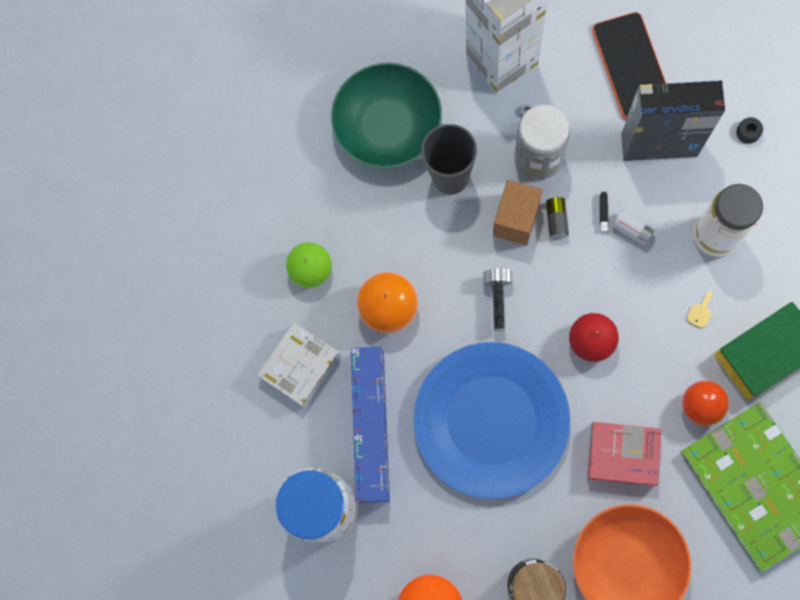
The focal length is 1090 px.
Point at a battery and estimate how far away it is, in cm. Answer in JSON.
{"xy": [557, 218], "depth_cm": 142.9}
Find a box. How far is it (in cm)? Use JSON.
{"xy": [672, 120], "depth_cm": 132.5}
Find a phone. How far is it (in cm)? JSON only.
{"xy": [627, 57], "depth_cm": 148.8}
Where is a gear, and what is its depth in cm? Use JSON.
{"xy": [751, 125], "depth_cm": 145.5}
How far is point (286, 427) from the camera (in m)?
1.421
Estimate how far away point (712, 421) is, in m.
1.346
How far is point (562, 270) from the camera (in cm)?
144.1
